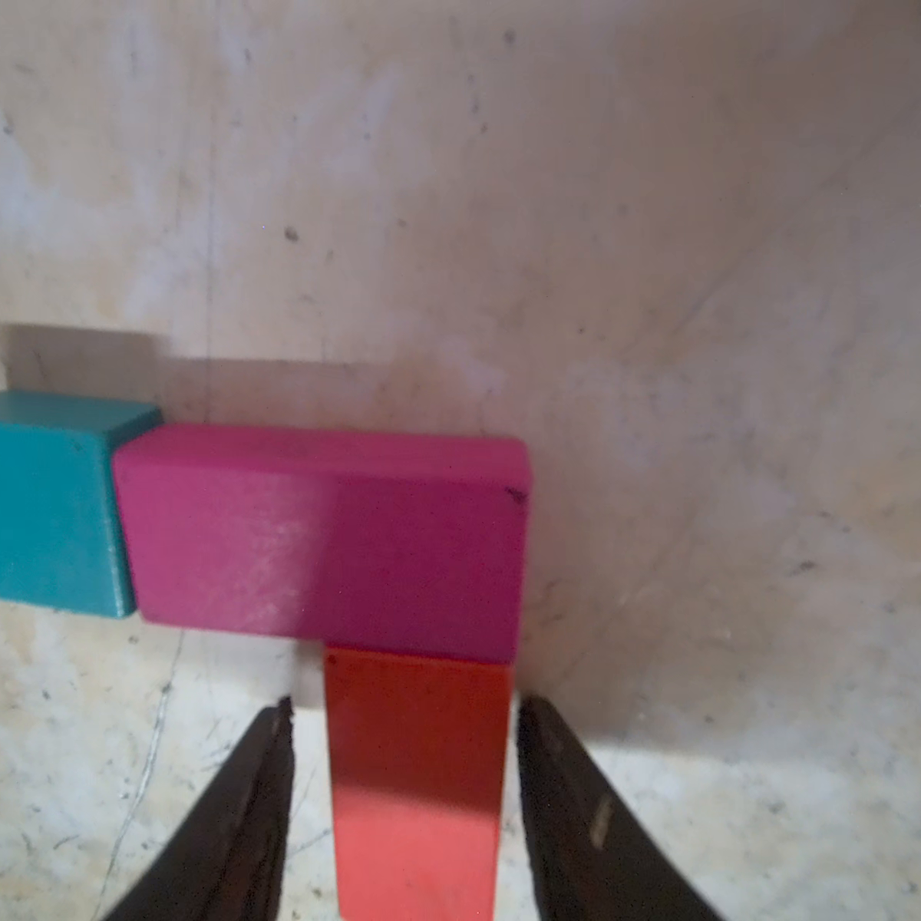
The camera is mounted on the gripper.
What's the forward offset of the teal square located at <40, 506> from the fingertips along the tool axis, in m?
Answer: For the fingertips to be even with the teal square located at <40, 506>, the arm must advance 0.006 m.
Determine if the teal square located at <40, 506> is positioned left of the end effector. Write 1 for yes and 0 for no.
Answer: 1
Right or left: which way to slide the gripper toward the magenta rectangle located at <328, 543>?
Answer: Horizontally, the magenta rectangle located at <328, 543> is offset from the gripper to the left.
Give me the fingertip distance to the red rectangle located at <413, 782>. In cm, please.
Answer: The straight-line distance between the gripper tips and the red rectangle located at <413, 782> is 0.9 cm.
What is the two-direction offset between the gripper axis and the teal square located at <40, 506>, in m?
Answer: To center the teal square located at <40, 506> on the tool axis, the gripper moves 0.057 m to the left and 0.045 m up.
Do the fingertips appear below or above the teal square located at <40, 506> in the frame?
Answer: The fingertips appear below the teal square located at <40, 506> in the frame.
